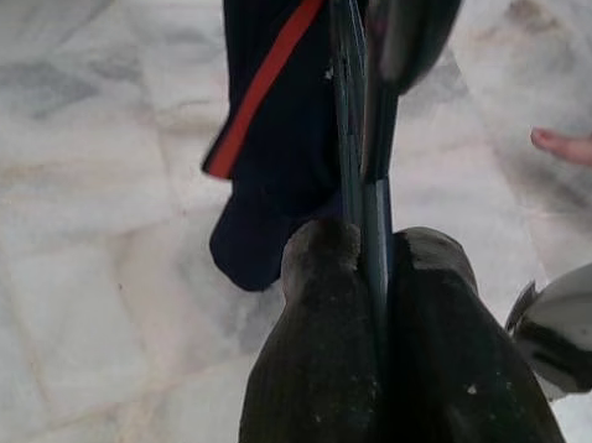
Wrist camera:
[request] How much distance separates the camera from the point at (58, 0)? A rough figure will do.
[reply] 96 centimetres
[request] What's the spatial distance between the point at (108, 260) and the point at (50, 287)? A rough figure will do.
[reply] 9 centimetres
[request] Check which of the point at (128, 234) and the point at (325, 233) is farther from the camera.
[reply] The point at (128, 234)
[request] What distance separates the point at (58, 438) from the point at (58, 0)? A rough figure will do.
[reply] 75 centimetres
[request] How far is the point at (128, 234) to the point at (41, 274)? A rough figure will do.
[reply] 14 centimetres
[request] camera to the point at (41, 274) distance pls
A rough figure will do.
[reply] 78 centimetres
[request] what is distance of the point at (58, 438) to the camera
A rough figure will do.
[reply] 71 centimetres
